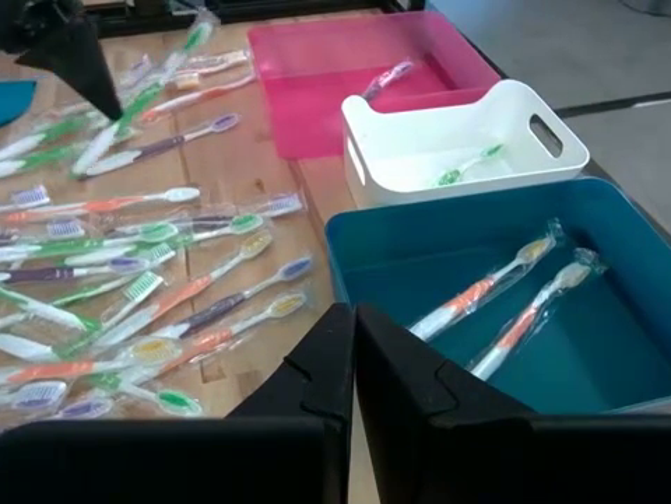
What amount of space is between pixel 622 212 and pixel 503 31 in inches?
100.25

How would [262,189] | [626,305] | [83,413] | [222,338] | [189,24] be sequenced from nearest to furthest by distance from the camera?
[83,413]
[222,338]
[626,305]
[262,189]
[189,24]

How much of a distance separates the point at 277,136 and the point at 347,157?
114mm

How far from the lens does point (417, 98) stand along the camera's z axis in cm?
46.6

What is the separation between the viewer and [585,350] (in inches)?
14.27

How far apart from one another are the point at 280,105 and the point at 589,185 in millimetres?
349

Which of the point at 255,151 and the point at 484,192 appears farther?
the point at 255,151

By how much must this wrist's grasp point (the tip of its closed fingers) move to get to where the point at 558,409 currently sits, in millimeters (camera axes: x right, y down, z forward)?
(154, 95, 223)

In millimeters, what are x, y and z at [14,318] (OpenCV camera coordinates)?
(-252, 52, 346)

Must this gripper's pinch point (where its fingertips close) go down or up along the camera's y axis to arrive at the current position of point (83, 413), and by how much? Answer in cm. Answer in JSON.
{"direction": "down", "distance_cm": 9.0}

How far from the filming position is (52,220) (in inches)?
16.32

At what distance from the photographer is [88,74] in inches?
13.75

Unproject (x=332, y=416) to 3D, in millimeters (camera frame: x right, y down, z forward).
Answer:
(0, 21, 58)

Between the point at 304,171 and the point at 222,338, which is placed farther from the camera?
the point at 304,171

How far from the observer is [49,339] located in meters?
0.339

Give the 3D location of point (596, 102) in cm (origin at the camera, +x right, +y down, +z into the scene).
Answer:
(119.0, -68.0, 210.4)

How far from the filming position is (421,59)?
625mm

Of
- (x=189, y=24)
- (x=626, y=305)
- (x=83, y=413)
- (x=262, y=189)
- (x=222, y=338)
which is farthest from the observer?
(x=189, y=24)

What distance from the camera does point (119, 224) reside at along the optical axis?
0.417m

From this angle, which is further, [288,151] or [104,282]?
[288,151]

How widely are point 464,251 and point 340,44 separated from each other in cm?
34.0

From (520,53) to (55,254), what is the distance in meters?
2.538

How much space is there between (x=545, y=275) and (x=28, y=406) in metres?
0.413

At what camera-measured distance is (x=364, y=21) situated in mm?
580

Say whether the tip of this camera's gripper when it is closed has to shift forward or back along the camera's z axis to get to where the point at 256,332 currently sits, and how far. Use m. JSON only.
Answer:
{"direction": "forward", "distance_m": 0.249}

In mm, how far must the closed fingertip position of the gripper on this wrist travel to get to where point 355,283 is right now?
283

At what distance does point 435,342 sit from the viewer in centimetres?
35.7
